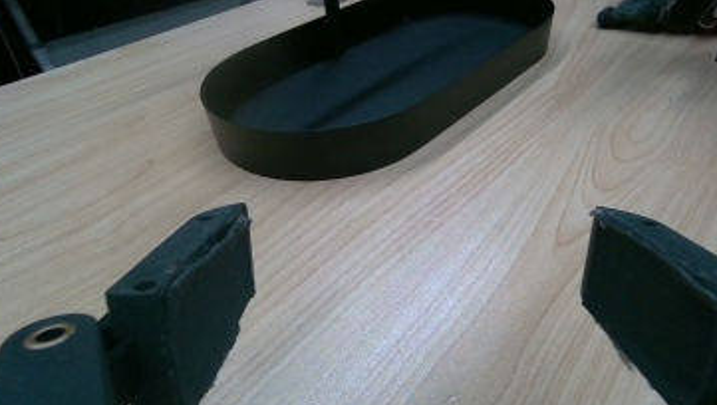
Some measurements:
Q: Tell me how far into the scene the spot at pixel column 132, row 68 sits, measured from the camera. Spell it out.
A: Thirty-nine centimetres.
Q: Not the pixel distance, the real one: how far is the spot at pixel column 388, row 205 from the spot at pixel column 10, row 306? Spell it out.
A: Seventeen centimetres.
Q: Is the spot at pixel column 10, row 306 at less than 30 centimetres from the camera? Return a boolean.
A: True
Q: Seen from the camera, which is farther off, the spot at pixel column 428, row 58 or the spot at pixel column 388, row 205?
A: The spot at pixel column 428, row 58.
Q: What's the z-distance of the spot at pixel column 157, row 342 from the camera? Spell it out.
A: Six centimetres.
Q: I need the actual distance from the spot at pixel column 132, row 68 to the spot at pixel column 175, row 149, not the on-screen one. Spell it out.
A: Seventeen centimetres.
